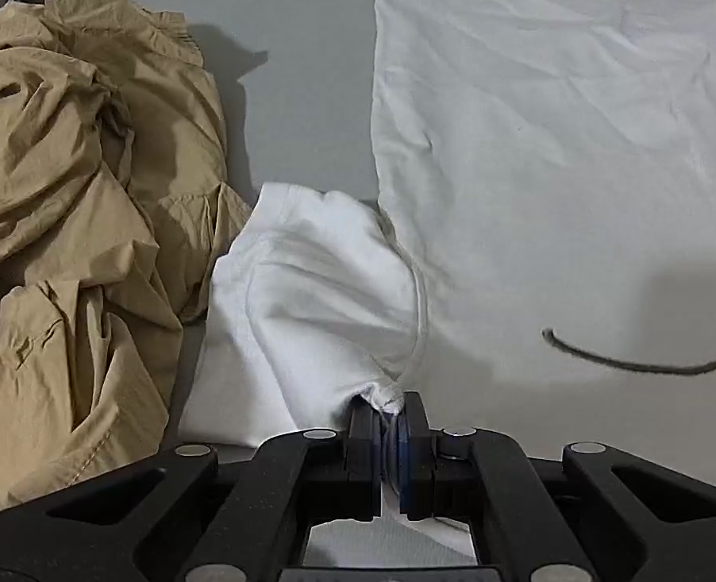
1. Which one is closer to the lens, the spot at x=613, y=331 or the spot at x=531, y=189, in this image?
The spot at x=613, y=331.
2. Range to the spot at x=210, y=168?
13.0 inches.
3. The spot at x=686, y=424 to the spot at x=664, y=187, how far?
6.2 inches.
4. Need to know if the spot at x=686, y=424 is further from the camera than the spot at x=683, y=9.
No.
5. How distant is the spot at x=158, y=238 from the spot at x=210, y=168?
2.4 inches.
